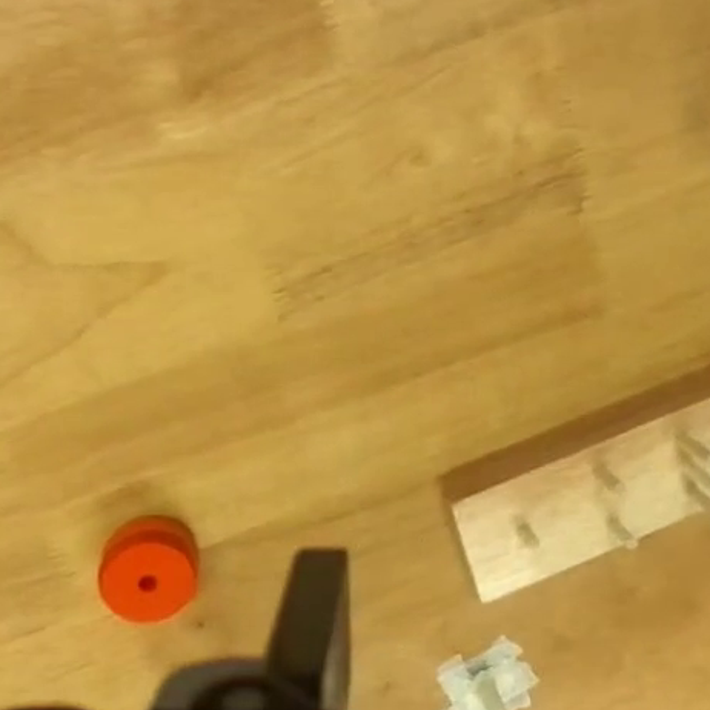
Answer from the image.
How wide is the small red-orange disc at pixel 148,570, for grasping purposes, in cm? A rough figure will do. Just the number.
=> 4
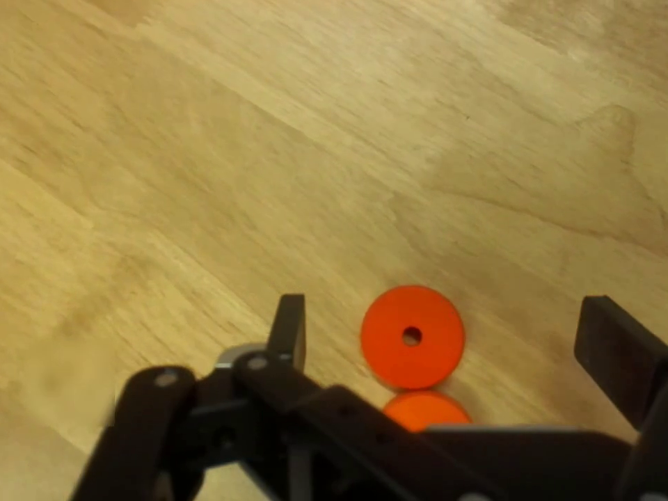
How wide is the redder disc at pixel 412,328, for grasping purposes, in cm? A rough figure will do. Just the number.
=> 4
